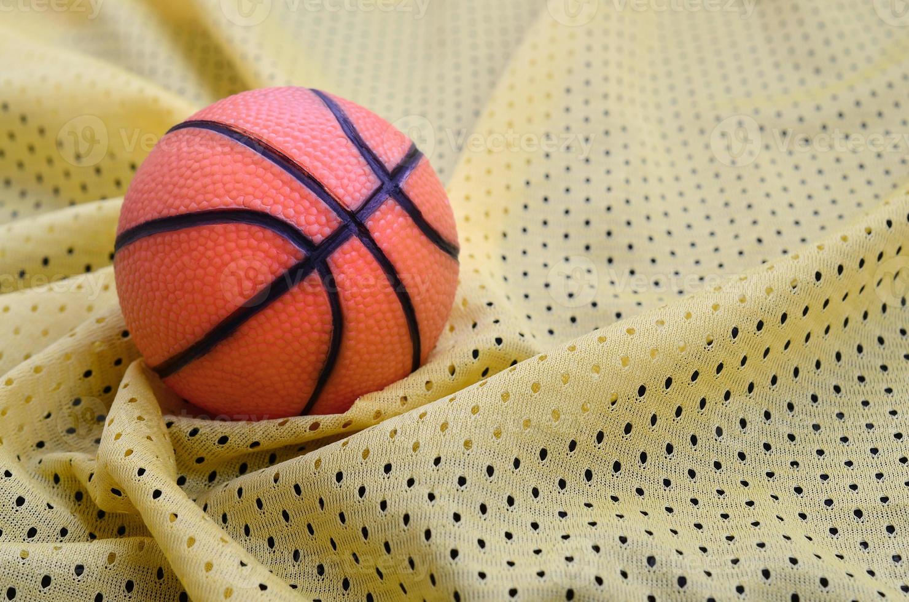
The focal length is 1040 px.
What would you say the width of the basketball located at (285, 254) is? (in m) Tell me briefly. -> 0.061 m or so.
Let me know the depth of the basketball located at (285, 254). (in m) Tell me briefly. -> About 0.181 m.
